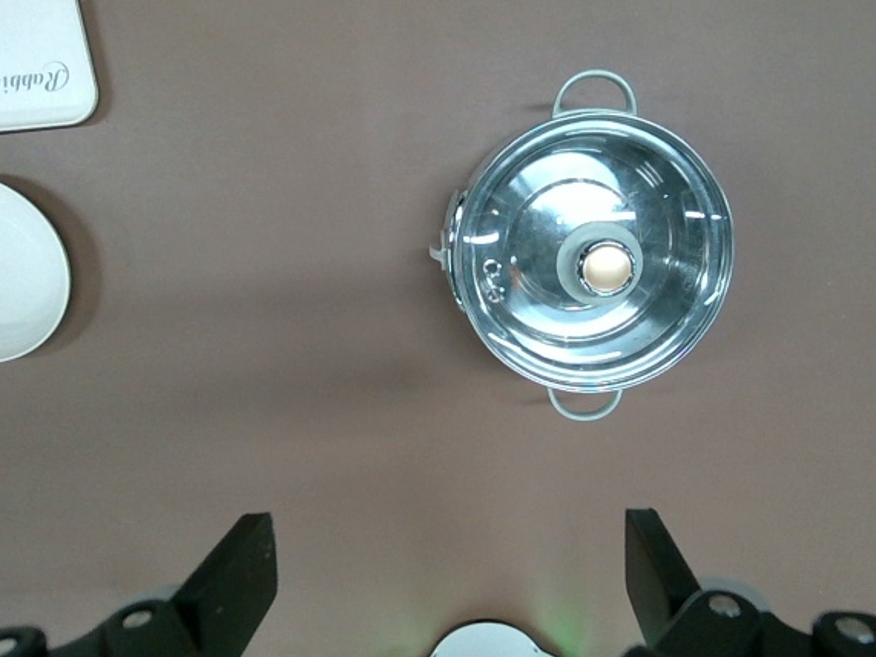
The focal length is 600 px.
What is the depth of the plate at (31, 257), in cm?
63.3
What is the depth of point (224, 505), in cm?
69.9
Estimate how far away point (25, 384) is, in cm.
66.2
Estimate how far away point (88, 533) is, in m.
0.702
